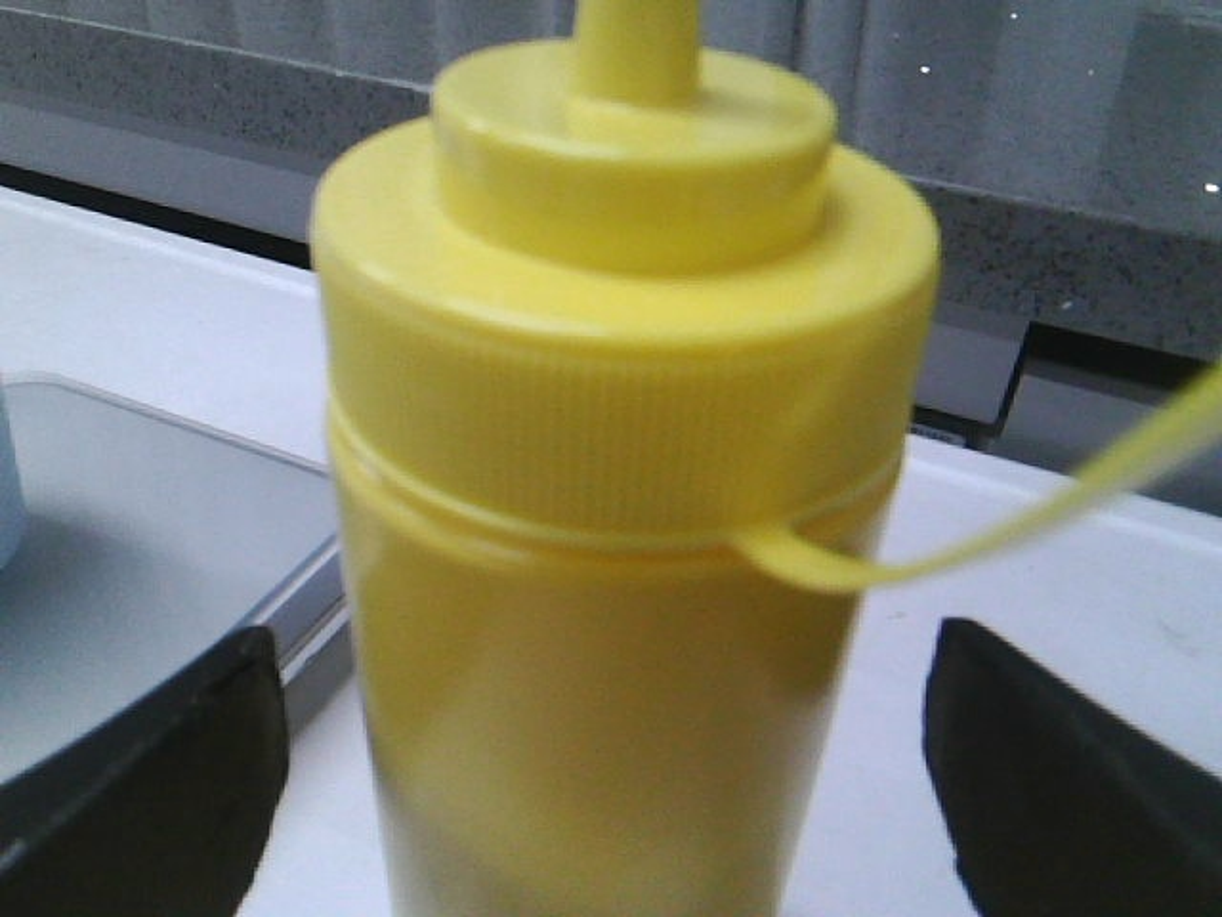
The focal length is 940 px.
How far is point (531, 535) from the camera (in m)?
0.080
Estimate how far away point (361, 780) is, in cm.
22.6
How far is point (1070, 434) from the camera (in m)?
0.346
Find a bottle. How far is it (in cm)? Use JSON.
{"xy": [613, 480], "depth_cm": 7.6}
